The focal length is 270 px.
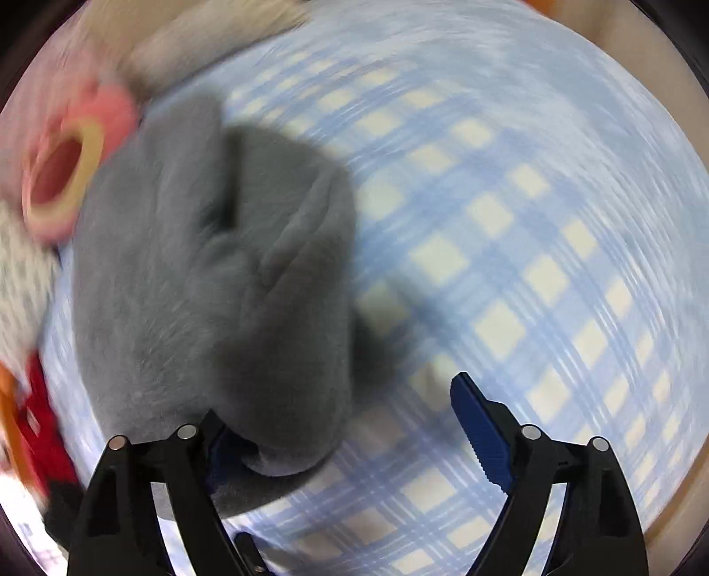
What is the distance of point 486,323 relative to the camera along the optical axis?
0.163 m

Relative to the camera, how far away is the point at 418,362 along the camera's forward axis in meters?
0.164

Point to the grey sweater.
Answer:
(213, 288)

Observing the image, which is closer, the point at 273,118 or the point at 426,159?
the point at 426,159

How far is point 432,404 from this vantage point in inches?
6.08

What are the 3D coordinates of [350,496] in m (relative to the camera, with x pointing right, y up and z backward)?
(-0.004, -0.126, -0.149)

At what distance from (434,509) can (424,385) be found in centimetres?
8.9

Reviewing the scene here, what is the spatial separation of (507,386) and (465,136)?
0.197 metres

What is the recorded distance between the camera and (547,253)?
161mm

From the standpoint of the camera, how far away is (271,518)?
0.150m

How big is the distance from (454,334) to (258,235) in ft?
0.482

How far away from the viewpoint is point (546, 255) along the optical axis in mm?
162

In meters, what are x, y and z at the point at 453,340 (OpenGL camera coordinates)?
(0.061, -0.021, -0.165)

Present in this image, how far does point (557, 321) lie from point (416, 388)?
112 mm

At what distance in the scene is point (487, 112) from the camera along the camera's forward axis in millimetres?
185

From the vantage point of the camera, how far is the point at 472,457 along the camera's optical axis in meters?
0.141

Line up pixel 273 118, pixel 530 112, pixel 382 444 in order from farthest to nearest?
pixel 273 118 > pixel 530 112 > pixel 382 444

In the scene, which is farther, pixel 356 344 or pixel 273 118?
pixel 273 118
